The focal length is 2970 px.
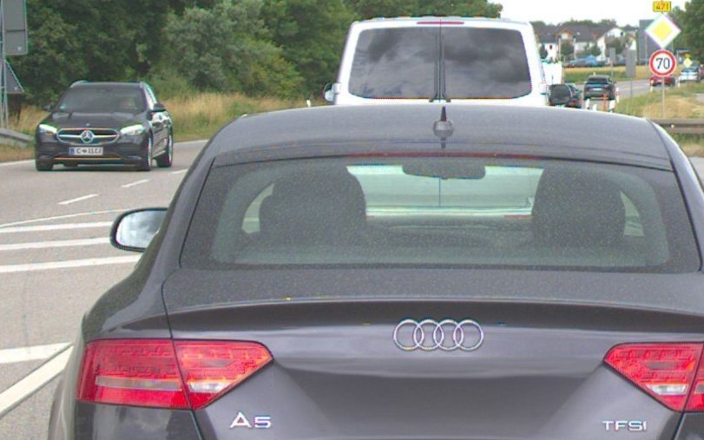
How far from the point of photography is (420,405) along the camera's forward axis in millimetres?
6139

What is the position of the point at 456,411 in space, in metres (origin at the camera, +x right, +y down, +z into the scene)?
(0.21, 0.39, 6.12)

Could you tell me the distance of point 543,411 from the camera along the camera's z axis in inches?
240

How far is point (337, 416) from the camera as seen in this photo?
6.19 meters

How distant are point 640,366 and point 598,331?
0.11 meters

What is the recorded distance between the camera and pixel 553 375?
20.0ft

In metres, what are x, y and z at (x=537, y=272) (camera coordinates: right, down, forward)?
(0.41, 0.12, 6.63)

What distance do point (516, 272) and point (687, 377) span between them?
2.10 ft

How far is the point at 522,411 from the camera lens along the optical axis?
20.0ft

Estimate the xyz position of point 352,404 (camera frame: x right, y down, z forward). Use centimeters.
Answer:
(0, 37, 608)

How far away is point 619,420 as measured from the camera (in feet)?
20.0

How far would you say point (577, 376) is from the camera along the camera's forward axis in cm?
618

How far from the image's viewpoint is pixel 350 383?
20.0 ft

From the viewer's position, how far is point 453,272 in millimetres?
6483
